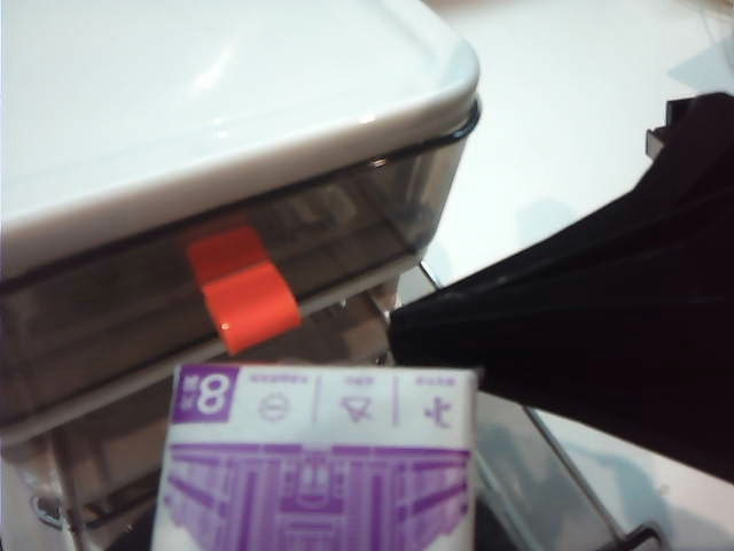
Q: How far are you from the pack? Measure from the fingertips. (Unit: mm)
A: The gap from the gripper tips to the pack is around 23 mm.
